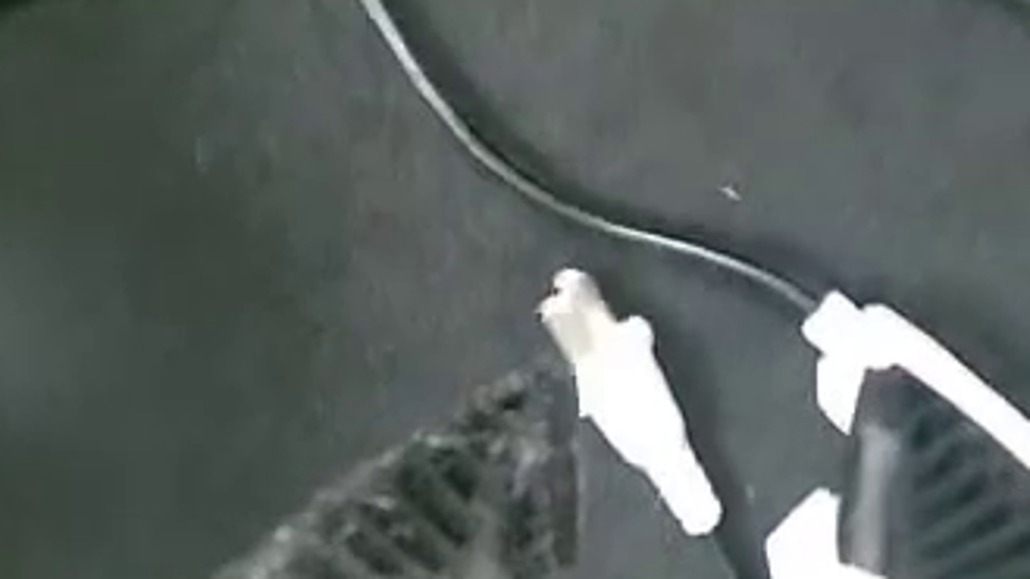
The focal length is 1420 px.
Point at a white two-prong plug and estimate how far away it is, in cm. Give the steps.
Position in the image: (633, 411)
Opposite edges: (575, 271), (674, 518)
Apparent size = sqrt((674 - 575)^2 + (518 - 271)^2) = 266 px
True size ≈ 5.2 cm
Distance = focal length * true size / apparent size = 1420 * 5.2 / 266 = 27.8 cm
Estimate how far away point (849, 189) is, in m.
0.26
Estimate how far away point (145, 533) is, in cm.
27.3
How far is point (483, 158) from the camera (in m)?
0.26
